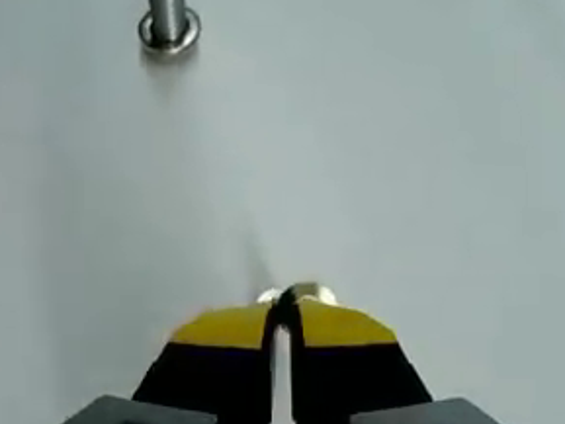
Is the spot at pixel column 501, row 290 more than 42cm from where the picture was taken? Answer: no
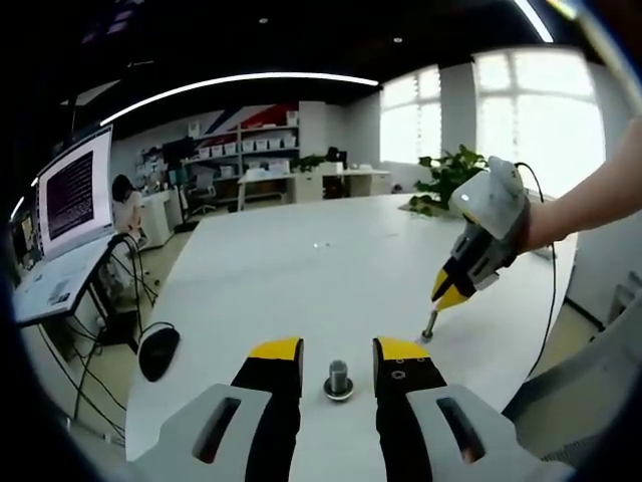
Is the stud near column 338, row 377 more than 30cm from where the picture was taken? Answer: no
